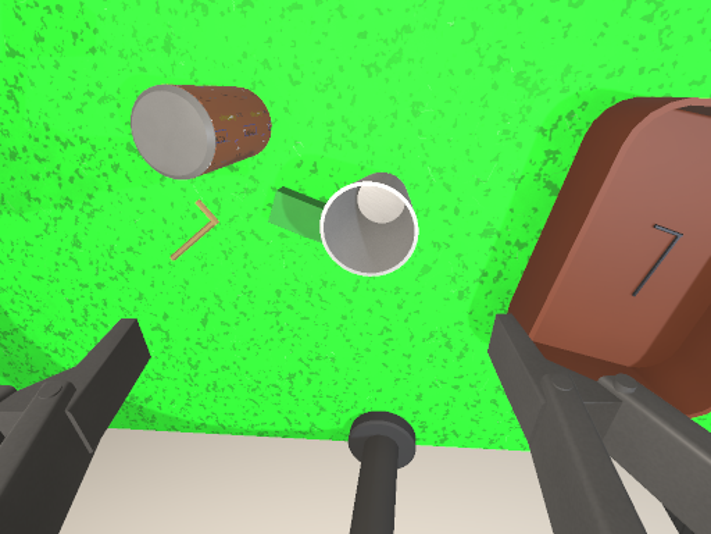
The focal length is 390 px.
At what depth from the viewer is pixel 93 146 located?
426mm

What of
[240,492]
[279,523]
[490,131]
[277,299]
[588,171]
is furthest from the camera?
[240,492]

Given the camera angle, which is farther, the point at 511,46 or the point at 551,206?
the point at 551,206

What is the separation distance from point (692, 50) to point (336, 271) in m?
0.362

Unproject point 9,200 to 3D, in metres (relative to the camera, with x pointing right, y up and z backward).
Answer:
(-0.422, 0.080, -0.473)

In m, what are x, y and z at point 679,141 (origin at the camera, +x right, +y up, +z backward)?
(0.276, 0.107, -0.331)

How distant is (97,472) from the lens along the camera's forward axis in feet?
2.473

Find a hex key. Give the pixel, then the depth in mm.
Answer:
(197, 234), 441 mm

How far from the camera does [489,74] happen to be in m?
0.337

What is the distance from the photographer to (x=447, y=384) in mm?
477

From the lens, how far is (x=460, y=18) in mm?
324

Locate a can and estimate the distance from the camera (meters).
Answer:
(197,128), 0.274 meters

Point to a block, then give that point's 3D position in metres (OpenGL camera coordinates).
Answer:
(297, 213), at (-0.059, 0.054, -0.395)

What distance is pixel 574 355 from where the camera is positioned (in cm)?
42.2

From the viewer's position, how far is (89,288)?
0.508m

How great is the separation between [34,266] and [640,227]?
2.309ft

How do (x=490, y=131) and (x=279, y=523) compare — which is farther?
(x=279, y=523)

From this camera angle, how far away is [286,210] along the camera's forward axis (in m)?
0.395

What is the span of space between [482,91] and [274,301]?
1.029 feet

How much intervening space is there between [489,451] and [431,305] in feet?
1.391

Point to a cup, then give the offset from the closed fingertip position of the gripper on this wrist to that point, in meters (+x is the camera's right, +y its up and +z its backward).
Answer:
[370,225], offset (0.026, 0.063, -0.272)

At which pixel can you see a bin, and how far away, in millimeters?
(626, 251), 375 millimeters
